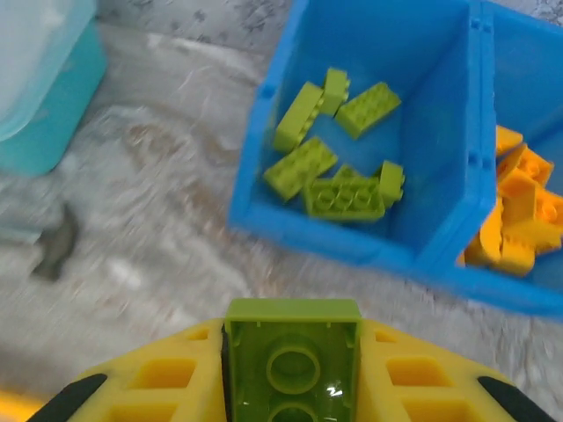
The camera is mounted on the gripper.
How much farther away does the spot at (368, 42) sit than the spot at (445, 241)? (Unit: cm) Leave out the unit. 10.9
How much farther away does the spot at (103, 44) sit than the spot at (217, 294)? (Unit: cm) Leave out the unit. 7.0
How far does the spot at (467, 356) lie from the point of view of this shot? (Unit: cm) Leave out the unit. 29.2
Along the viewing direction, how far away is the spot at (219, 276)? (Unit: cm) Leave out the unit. 28.2
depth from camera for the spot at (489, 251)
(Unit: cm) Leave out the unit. 29.6
